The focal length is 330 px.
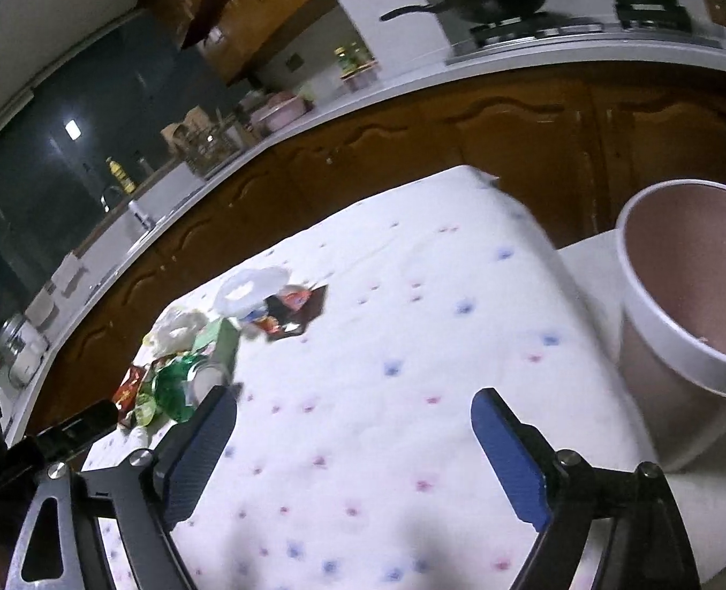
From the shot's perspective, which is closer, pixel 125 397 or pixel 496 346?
pixel 496 346

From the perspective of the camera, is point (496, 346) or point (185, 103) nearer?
point (496, 346)

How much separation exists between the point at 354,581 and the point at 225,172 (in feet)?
4.887

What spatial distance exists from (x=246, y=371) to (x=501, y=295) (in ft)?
0.827

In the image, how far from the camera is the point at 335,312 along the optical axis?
31.9 centimetres

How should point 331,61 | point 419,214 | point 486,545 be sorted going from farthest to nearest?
point 331,61
point 419,214
point 486,545

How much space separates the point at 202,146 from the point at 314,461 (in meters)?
1.762

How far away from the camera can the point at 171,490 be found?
0.204 feet

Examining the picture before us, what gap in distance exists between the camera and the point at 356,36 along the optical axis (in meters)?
1.165

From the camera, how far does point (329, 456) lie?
20.1 cm

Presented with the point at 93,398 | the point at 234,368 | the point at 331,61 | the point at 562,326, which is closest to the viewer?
the point at 562,326

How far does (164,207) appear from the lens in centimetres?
152.4

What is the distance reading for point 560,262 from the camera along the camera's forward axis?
0.249 metres

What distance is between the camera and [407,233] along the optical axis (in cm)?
35.2

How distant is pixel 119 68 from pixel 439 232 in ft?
7.578

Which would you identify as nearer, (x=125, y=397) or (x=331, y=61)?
(x=125, y=397)

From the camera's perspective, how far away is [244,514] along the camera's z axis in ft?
0.619

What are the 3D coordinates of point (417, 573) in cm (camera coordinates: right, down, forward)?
(2.9, 13.8, 11.9)

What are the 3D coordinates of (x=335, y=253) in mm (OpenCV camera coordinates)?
(-34, -52, 410)

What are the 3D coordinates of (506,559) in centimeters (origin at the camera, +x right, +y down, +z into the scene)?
(6.8, 12.2, 10.5)

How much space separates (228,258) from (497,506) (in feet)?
4.719

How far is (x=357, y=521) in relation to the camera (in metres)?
0.157

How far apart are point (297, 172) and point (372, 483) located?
1.420 meters
